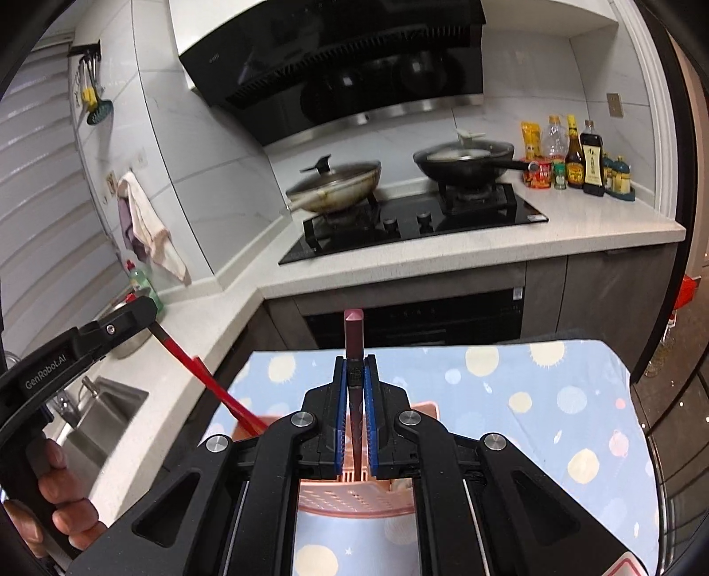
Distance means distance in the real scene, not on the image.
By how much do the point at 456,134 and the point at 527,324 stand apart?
0.75 meters

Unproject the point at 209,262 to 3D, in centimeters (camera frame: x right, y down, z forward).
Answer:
(-42.6, -10.3, 71.2)

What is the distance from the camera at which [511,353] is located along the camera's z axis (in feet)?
1.18

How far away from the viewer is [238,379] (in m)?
0.50

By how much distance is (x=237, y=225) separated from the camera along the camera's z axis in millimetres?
849

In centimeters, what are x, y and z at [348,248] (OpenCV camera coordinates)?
(-2.1, -13.1, 72.1)

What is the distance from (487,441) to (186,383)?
0.53m

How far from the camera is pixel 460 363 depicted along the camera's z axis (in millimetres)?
385

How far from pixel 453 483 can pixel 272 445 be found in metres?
0.05

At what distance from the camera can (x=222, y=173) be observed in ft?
2.54

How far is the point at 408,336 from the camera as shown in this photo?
2.413 ft

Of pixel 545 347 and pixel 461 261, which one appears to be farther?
pixel 461 261

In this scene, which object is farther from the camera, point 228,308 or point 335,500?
point 228,308

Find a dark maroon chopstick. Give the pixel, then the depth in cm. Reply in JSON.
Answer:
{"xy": [354, 349], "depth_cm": 10.7}

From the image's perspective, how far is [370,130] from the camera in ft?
3.08

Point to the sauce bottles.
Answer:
(591, 160)

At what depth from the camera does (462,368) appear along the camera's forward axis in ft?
1.24

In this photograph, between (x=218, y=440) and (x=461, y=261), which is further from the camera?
(x=461, y=261)

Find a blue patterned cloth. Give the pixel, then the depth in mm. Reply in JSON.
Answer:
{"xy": [531, 398], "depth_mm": 301}

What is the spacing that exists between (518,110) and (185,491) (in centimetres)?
126.3
